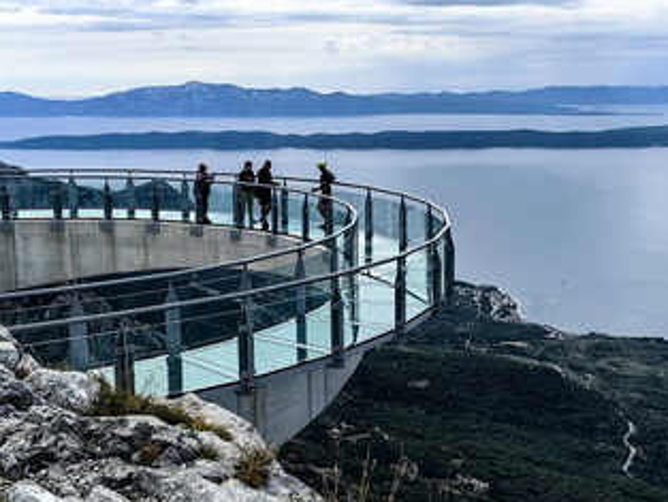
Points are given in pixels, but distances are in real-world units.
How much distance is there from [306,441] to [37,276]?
58.3 meters

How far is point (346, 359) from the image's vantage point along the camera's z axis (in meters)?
12.4

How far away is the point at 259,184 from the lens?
19.6 meters

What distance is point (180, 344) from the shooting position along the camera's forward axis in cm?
1007

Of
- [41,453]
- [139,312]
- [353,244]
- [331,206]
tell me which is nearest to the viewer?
[41,453]

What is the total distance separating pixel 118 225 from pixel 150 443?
1687 centimetres

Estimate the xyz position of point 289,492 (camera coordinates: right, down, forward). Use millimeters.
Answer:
(-277, 1479, 6098)

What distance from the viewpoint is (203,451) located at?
244 inches

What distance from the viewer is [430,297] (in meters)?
13.8

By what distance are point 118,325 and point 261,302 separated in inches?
66.9

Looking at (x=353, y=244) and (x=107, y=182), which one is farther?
(x=107, y=182)

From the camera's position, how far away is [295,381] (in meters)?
11.8

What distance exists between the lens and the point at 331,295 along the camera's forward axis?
1140 cm

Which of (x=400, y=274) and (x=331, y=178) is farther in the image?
(x=331, y=178)

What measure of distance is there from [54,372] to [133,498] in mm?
1835

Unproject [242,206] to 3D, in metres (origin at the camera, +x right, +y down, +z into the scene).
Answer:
(-1.93, -0.94, 20.79)

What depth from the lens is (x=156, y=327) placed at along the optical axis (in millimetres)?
9774

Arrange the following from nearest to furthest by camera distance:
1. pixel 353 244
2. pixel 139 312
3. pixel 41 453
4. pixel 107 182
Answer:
pixel 41 453 → pixel 139 312 → pixel 353 244 → pixel 107 182

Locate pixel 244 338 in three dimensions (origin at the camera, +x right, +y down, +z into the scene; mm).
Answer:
(-949, 924, 10483)

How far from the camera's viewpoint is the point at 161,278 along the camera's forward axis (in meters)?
10.6

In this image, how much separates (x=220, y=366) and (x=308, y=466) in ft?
190

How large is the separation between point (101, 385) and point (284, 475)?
1.59 m

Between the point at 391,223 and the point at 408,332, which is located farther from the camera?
the point at 391,223
